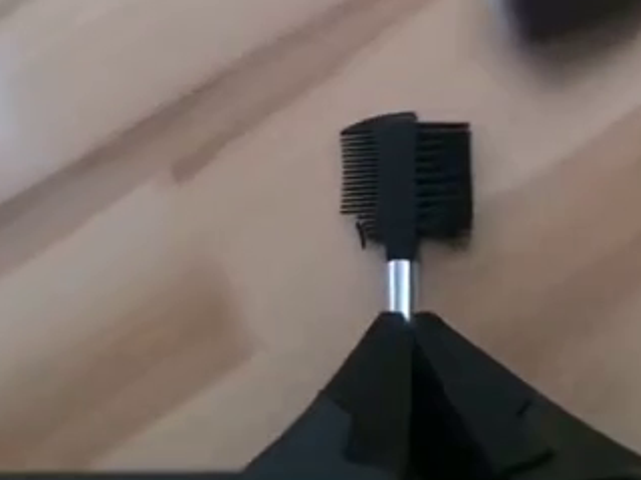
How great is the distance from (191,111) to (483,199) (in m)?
0.065

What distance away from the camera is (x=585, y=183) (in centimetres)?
11.3

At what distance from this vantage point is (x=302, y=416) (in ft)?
0.233

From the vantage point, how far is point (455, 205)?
4.54 inches

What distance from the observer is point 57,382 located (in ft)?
0.443

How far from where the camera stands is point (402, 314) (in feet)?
0.338

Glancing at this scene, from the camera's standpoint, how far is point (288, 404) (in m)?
0.120

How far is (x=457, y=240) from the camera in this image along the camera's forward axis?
118mm

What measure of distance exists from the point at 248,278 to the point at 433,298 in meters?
0.036

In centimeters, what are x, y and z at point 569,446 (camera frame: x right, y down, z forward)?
(2.4, 2.0, 6.2)

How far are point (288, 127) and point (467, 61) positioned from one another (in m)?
0.038

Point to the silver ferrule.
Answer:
(396, 286)

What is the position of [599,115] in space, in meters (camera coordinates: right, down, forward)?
(0.051, -0.023, 0.116)

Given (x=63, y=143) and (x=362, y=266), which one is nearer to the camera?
(x=362, y=266)

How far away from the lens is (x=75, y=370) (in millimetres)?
134

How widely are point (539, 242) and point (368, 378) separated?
5.0cm

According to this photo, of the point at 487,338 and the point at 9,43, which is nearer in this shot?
the point at 487,338

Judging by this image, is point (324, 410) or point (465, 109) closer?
point (324, 410)
